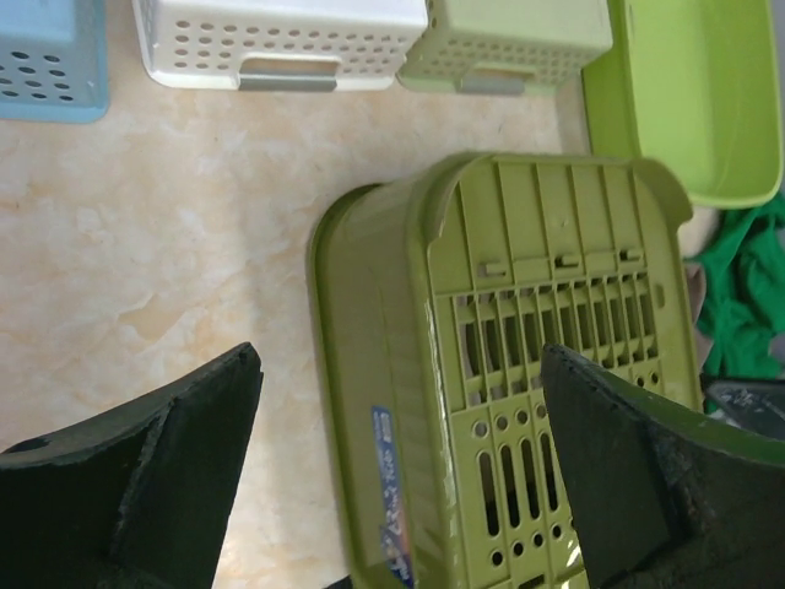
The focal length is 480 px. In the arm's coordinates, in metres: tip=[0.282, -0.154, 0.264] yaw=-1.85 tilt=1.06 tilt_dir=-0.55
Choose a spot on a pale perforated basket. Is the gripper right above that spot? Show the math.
Pale perforated basket: pixel (307, 46)
Where the gripper would land: (268, 358)
Gap right in the picture ~ 0.010 m
Gap up in the picture ~ 0.229 m
Picture right, in the arm's axes = (cos(yaw), sin(yaw)) = (cos(-1.85), sin(-1.85)) = (-0.276, -0.961)
Picture up, in the arm's axes = (-sin(yaw), cos(yaw)) = (0.961, -0.276)
Move = gap right * picture right + gap up * picture up = 0.010 * (-0.276, -0.961) + 0.229 * (0.961, -0.276) = (0.217, -0.073) m
Goal = tip + move = (0.282, -0.154) + (0.217, -0.073) = (0.499, -0.227) m
Length of the move = sqrt(0.217**2 + (-0.073)**2) = 0.229 m
Lined up (within 0.02 m)? 0.229 >= 0.02, so no
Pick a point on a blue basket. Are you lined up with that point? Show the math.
Blue basket: pixel (53, 39)
Where the gripper would land: (268, 358)
Gap right in the picture ~ -0.135 m
Gap up in the picture ~ 0.171 m
Picture right, in the arm's axes = (cos(yaw), sin(yaw)) = (cos(-1.85), sin(-1.85)) = (-0.276, -0.961)
Picture up, in the arm's axes = (-sin(yaw), cos(yaw)) = (0.961, -0.276)
Move = gap right * picture right + gap up * picture up = -0.135 * (-0.276, -0.961) + 0.171 * (0.961, -0.276) = (0.202, 0.083) m
Goal = tip + move = (0.282, -0.154) + (0.202, 0.083) = (0.484, -0.071) m
Length of the move = sqrt(0.202**2 + 0.083**2) = 0.218 m
Lined up (within 0.02 m)? 0.218 >= 0.02, so no
